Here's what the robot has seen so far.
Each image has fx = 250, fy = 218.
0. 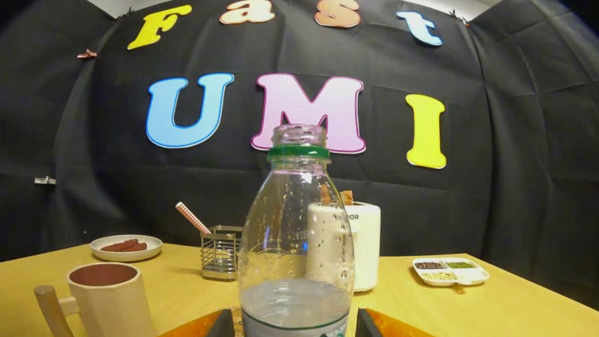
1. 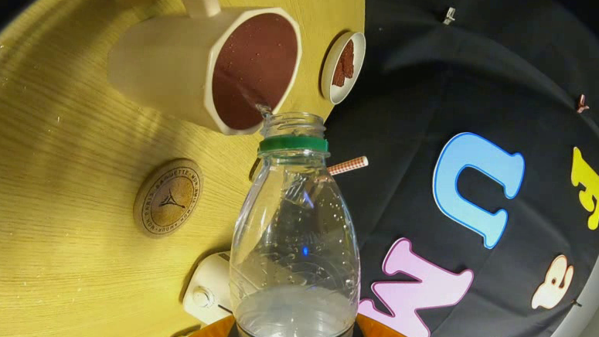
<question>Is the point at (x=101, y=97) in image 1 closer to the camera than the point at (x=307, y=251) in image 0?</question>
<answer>no</answer>
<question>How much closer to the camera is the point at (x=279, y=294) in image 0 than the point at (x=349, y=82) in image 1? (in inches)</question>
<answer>20 inches</answer>
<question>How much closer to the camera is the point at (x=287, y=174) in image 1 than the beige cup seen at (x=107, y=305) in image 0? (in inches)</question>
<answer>1 inch</answer>
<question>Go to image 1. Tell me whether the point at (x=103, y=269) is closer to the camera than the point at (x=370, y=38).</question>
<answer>yes</answer>
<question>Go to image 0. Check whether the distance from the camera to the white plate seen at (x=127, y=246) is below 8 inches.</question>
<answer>no</answer>
